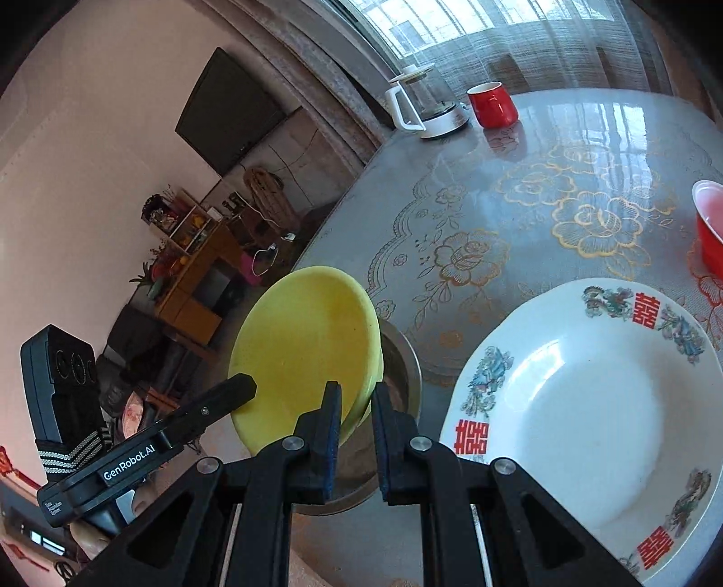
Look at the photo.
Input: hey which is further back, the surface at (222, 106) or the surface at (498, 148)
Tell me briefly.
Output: Probably the surface at (222, 106).
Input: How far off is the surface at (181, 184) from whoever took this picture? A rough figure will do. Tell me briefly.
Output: Roughly 222 cm.
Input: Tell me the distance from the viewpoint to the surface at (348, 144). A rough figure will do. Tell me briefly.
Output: That's 112 cm.
